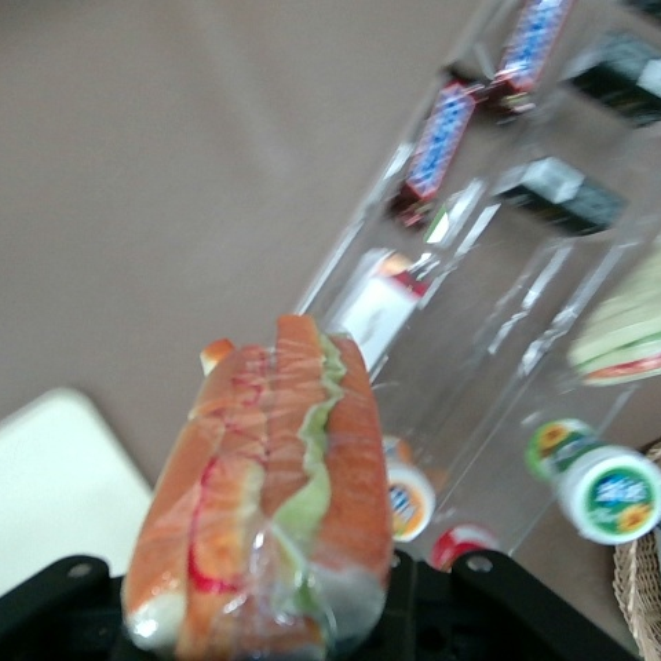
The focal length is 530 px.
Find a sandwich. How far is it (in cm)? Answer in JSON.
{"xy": [277, 482], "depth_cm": 9.2}
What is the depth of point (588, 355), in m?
0.365
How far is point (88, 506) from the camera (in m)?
0.557
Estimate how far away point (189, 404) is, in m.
0.545
